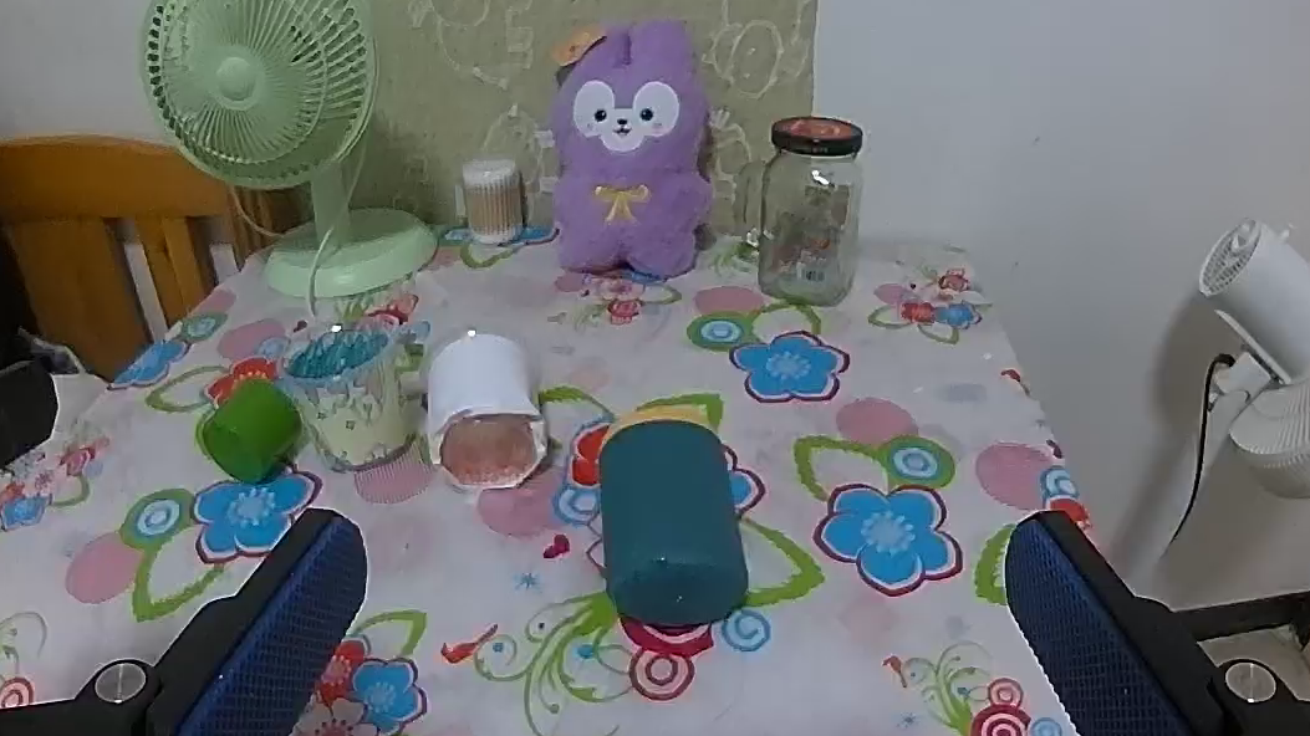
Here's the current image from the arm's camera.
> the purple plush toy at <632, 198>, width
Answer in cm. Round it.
My estimate is 12 cm.
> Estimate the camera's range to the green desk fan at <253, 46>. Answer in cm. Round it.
About 50 cm.
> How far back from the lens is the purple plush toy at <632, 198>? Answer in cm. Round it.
Looks like 65 cm.
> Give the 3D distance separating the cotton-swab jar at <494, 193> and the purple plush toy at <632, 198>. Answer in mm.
~159 mm
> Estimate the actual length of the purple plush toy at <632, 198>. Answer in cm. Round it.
close to 22 cm
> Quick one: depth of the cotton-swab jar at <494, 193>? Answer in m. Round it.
That's 0.72 m.
